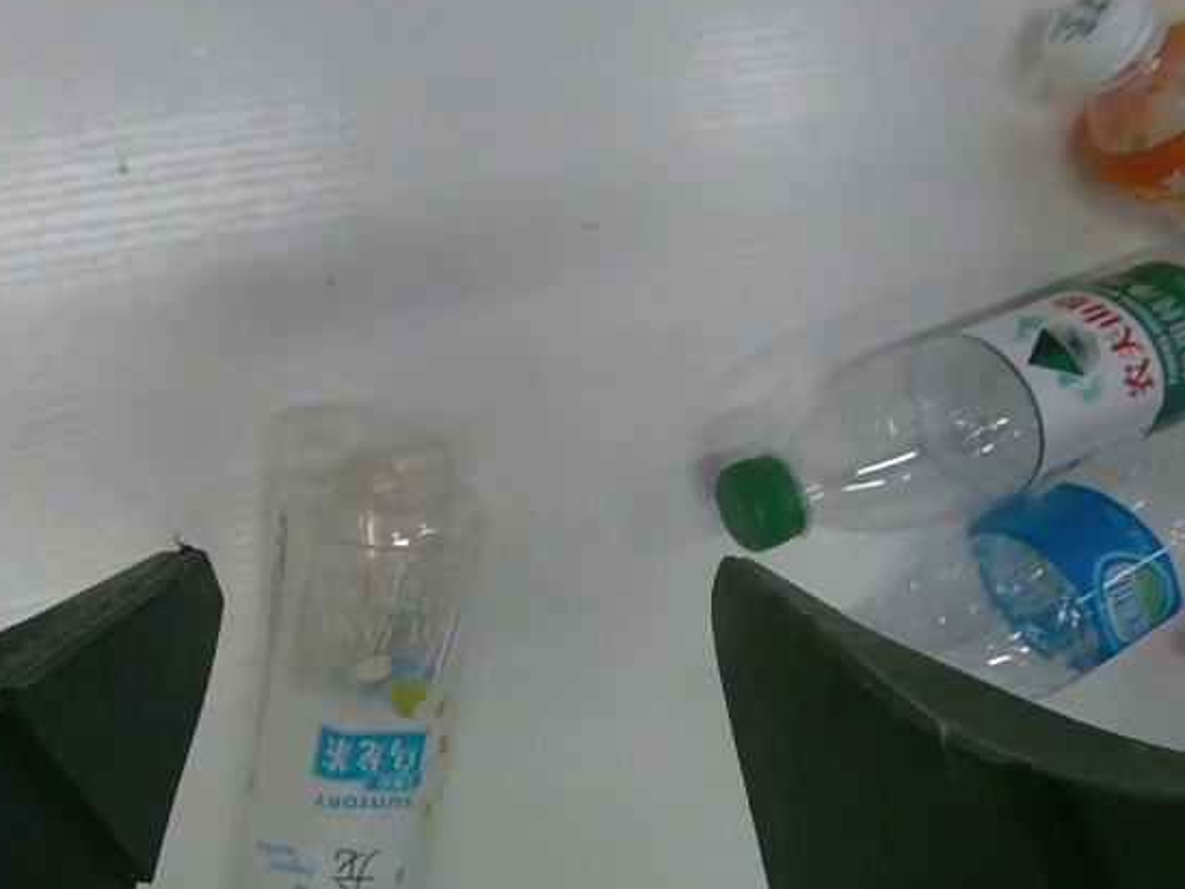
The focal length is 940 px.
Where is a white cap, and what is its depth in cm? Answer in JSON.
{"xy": [1099, 37], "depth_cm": 31.0}
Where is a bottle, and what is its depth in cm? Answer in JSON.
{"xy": [984, 405], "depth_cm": 32.0}
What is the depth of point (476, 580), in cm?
33.7
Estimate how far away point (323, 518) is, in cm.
28.1
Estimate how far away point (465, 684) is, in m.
0.347
